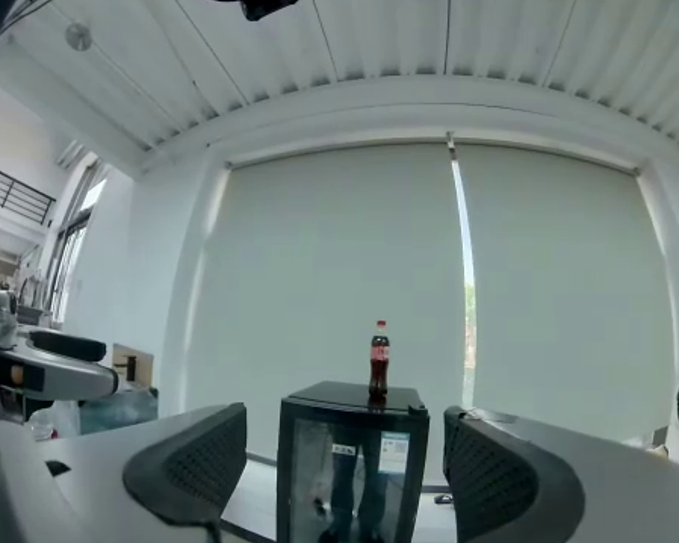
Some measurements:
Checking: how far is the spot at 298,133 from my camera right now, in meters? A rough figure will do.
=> approximately 1.51 m
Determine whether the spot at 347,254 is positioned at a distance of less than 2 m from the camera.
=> yep
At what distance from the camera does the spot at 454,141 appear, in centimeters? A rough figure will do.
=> approximately 134 cm
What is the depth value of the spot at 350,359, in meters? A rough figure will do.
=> approximately 1.07 m
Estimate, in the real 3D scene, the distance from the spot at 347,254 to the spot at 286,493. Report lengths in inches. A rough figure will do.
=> approximately 42 in
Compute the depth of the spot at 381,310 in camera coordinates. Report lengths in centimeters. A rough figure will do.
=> approximately 111 cm
